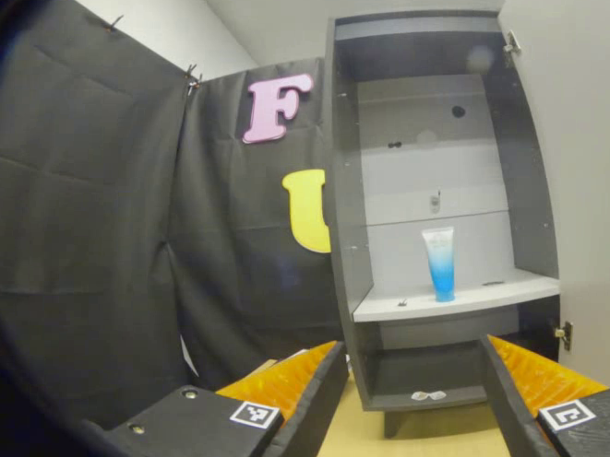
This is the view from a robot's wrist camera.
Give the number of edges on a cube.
12 edges

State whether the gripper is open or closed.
The gripper is open.

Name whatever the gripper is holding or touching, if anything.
Nothing

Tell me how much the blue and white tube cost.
I can't tell the tube's price from the photo.

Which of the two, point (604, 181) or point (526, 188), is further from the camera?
Point (526, 188).

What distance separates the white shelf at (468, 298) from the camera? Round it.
42 centimeters.

